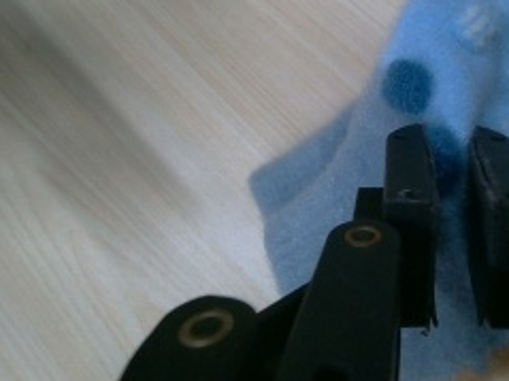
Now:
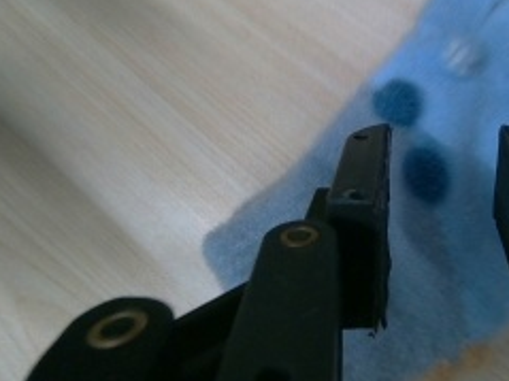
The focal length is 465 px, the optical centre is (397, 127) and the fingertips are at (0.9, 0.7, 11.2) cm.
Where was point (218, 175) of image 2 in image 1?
[241, 143]
